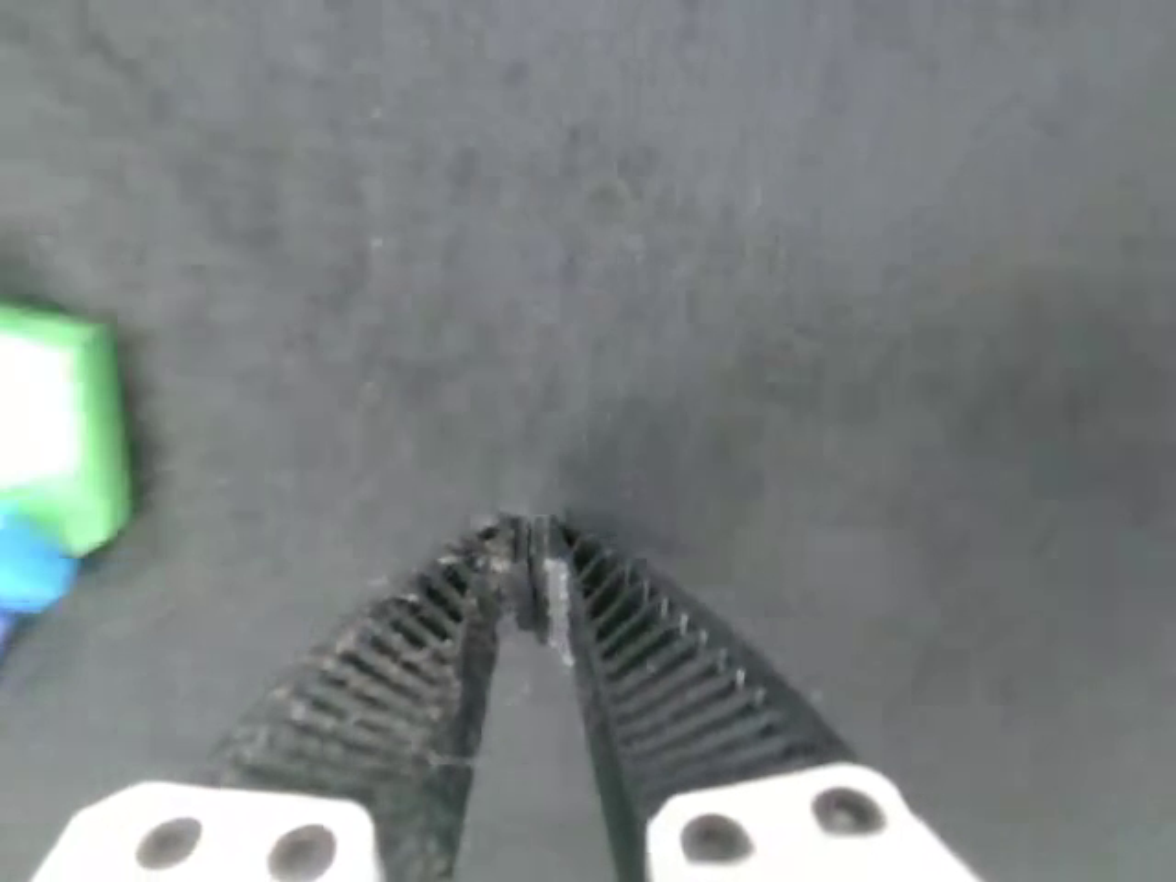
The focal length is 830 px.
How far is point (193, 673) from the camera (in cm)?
15.9
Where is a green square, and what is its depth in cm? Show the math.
Pixel: (57, 427)
Endpoints: (66, 315), (66, 554)
Apparent span = 554 - 315 = 239 px
True span: about 3.8 cm
Distance from the camera = focal length * true span / apparent span = 830 * 3.8 / 239 = 13.2 cm
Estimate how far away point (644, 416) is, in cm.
12.8
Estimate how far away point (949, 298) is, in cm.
11.8
